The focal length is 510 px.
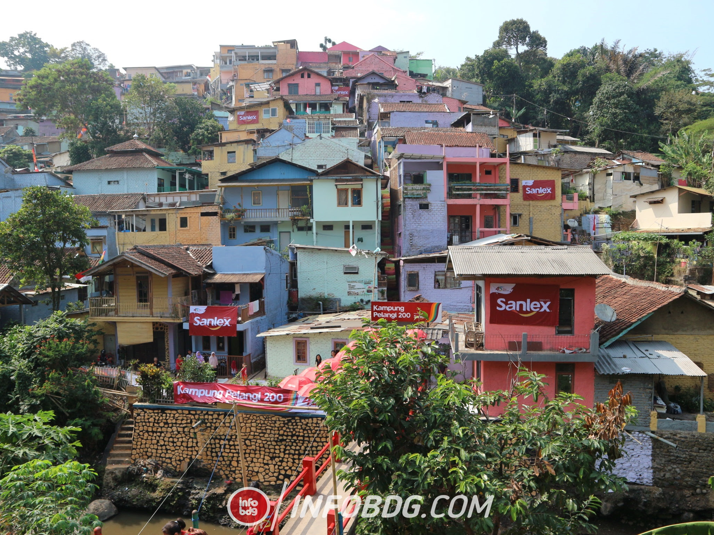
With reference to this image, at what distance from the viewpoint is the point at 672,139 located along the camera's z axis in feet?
142

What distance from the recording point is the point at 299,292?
27.5 meters

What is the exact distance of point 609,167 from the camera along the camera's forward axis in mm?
37609

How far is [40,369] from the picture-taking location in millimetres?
18082

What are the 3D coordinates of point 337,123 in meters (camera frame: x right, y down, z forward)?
(-1.70, -12.78, 44.83)

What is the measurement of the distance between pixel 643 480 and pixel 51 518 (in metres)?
16.7

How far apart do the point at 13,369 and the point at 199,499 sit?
26.6 ft

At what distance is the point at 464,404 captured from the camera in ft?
26.0

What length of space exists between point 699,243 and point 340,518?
2753 cm

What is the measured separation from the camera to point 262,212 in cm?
3223

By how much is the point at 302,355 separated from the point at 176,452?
6063mm

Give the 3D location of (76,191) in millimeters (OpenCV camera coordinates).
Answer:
(-21124, -5739, 38515)

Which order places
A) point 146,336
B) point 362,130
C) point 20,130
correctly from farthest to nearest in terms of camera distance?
1. point 20,130
2. point 362,130
3. point 146,336

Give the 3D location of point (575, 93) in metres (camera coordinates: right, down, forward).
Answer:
(23.03, -18.34, 52.84)

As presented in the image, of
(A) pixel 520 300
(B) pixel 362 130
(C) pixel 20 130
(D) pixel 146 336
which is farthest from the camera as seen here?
(C) pixel 20 130

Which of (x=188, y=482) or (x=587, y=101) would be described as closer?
(x=188, y=482)

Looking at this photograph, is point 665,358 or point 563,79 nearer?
point 665,358

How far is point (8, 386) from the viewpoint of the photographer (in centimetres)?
1822

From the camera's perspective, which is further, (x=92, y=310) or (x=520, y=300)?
(x=92, y=310)

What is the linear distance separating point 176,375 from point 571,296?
1582 cm

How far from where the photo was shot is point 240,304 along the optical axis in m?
24.7

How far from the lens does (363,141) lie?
42.0 meters

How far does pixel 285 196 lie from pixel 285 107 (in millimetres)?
17489
